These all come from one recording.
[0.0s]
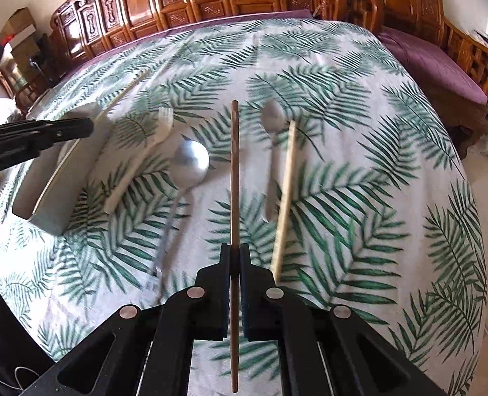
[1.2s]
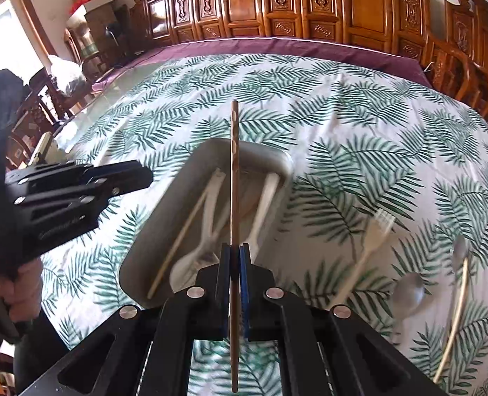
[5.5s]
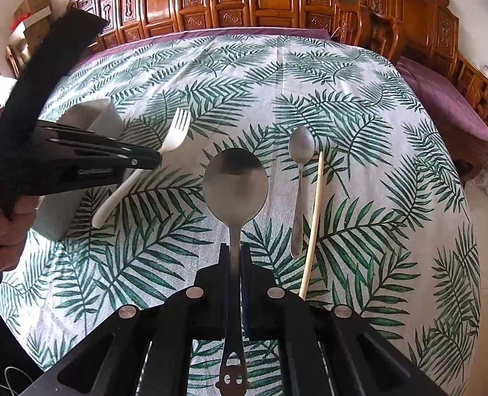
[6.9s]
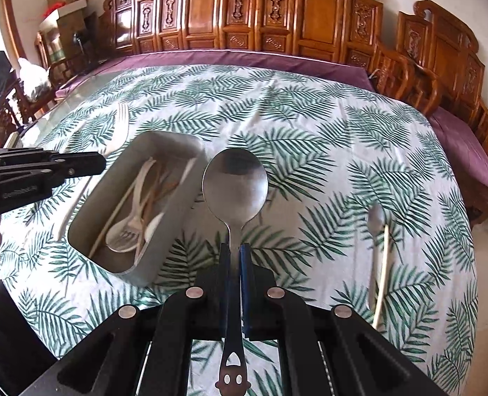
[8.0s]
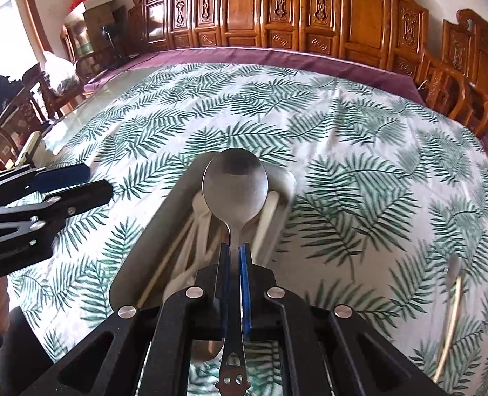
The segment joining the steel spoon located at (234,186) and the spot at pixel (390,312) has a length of 21.6 centimeters.
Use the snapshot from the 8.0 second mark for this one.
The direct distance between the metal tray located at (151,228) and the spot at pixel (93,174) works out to 24.8 centimeters.
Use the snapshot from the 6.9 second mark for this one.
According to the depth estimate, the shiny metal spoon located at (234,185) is 14.0 centimeters from the camera.
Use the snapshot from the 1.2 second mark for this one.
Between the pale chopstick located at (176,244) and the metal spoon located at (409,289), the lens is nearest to the metal spoon.
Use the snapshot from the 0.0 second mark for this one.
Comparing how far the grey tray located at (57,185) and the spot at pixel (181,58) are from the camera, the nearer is the grey tray located at (57,185).
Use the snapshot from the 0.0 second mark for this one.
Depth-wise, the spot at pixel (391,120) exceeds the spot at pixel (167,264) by 4.4 centimeters.
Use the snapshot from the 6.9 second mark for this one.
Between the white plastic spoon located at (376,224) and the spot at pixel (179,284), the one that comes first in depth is the spot at pixel (179,284).
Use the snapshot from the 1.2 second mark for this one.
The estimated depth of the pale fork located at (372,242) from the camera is 21.2 centimeters.
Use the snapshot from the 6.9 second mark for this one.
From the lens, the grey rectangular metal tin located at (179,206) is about 24.8 centimeters away.
